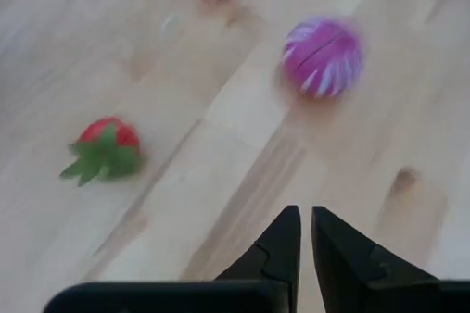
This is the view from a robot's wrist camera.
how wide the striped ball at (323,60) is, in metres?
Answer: 0.048 metres
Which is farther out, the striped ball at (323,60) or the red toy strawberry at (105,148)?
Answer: the striped ball
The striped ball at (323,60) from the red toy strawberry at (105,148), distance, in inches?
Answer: 5.4 inches
